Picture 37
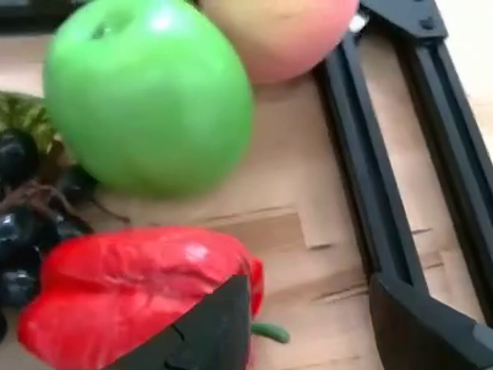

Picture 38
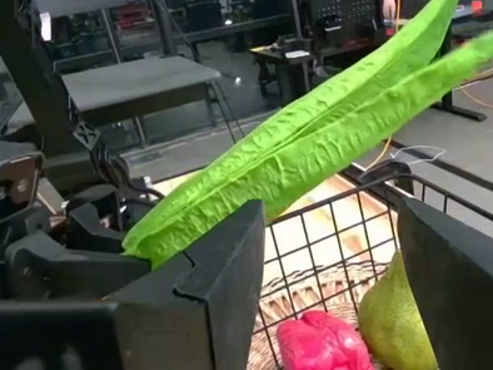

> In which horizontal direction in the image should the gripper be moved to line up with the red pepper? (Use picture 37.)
left
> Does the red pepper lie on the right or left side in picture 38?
right
